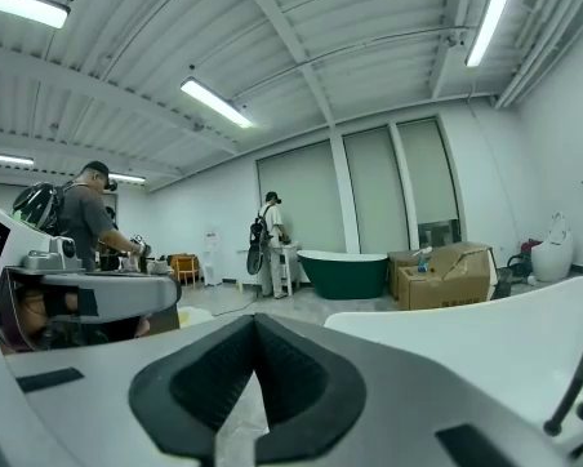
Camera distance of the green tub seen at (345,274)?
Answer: Maybe 105.7 inches.
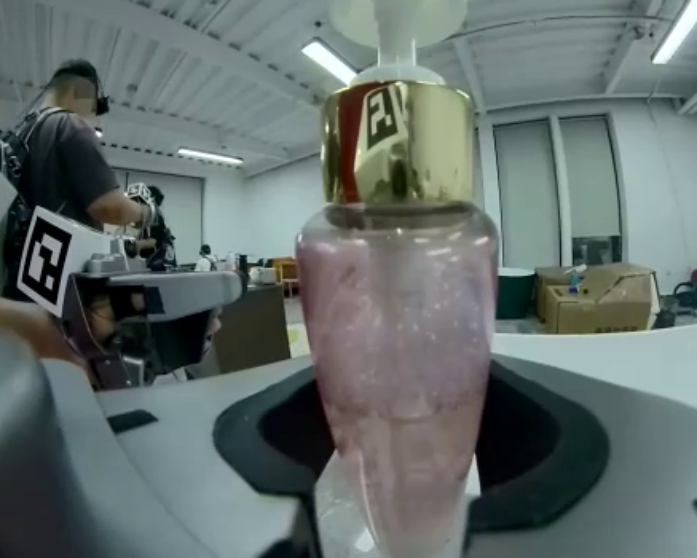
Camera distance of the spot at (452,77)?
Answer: Maybe 84.2 inches.
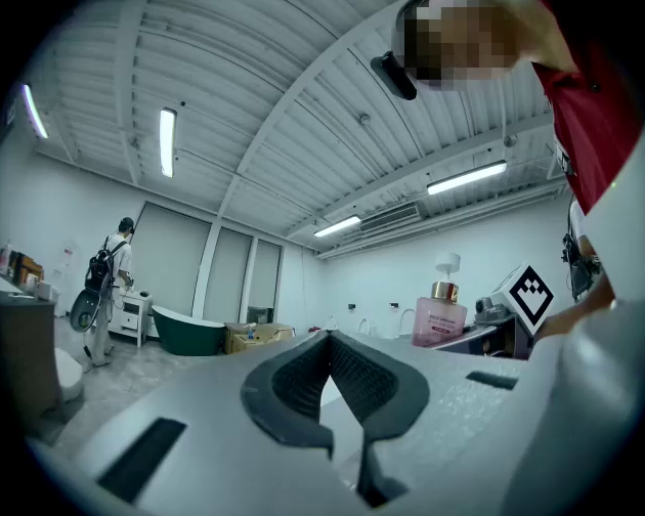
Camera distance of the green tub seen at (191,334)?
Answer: Maybe 76.0 inches.
